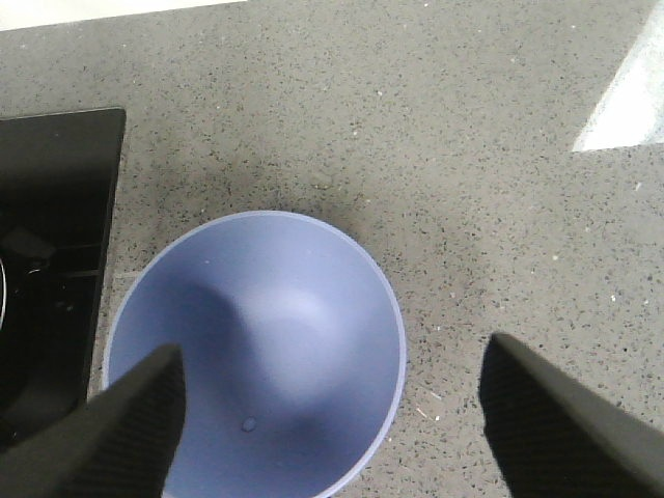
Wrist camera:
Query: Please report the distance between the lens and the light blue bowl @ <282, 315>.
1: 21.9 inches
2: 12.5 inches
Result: 2: 12.5 inches
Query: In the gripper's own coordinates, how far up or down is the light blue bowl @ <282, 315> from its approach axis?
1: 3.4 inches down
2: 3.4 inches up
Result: 1: 3.4 inches down
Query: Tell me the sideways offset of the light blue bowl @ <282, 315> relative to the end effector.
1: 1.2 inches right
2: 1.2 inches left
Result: 2: 1.2 inches left
